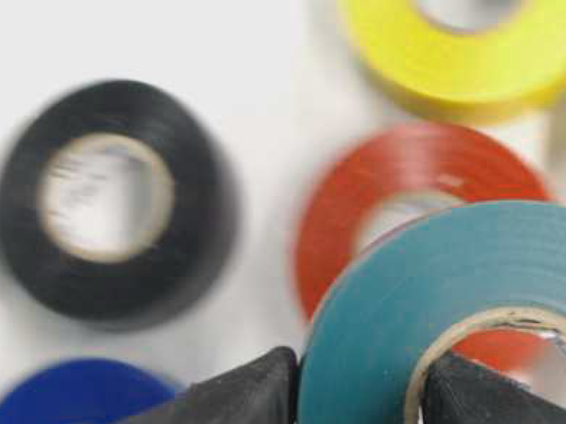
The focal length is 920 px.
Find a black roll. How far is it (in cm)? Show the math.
Position in the image: (116, 196)
Endpoints: (35, 121), (194, 298)
Span in pixels = √((194 − 35)² + (298 − 121)²) = 238 px
Actual span ≈ 6.8 cm
Distance from the camera = focal length × actual span / span in pixels = 920 × 6.8 / 238 = 26.3 cm
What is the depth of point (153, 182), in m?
0.26
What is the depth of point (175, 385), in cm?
26.5
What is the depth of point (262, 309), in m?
0.27
